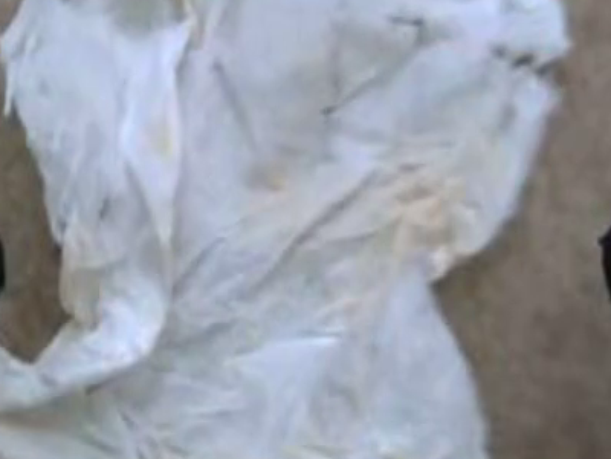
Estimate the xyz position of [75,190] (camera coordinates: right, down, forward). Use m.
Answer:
(-0.040, -0.005, 0.125)

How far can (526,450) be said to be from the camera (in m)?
0.124

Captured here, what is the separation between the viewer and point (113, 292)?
0.398ft

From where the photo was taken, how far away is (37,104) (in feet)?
0.428

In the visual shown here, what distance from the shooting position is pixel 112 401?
0.119 m

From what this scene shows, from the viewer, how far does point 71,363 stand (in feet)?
0.381

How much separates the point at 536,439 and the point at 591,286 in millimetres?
23

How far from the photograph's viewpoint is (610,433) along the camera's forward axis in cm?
12.5

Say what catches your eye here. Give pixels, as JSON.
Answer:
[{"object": "crumpled white tissue", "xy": [278, 231]}]

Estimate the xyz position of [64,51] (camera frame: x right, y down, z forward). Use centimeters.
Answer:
(-4.4, -2.4, 13.3)

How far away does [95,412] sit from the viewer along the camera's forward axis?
4.66 inches

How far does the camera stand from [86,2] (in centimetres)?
13.6

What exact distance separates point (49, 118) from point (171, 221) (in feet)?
0.092
